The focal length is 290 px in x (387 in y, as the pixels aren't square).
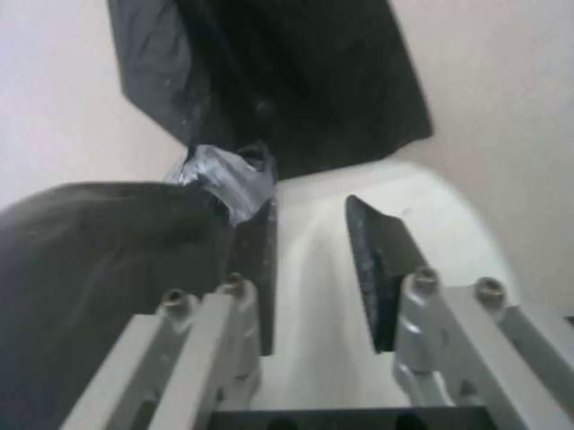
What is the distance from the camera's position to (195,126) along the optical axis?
0.924 feet

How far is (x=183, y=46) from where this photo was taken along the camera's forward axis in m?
0.259

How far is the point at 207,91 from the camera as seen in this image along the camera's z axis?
28.0 centimetres

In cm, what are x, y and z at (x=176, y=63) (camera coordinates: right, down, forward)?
(-10.1, -10.4, 26.2)

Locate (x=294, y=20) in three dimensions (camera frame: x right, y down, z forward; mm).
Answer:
(8, -144, 285)

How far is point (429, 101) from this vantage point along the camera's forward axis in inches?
12.12

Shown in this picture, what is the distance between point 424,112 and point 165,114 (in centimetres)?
27.1

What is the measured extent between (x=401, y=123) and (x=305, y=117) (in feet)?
0.359

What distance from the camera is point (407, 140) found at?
339mm

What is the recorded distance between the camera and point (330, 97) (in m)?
0.325

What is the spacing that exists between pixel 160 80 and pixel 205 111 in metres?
0.045

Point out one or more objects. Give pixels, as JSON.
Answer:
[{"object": "cream-white trash bin", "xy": [442, 221]}, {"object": "trash bag", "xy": [107, 239]}]

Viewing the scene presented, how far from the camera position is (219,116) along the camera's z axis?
29.1cm

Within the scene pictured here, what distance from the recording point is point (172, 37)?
253 millimetres
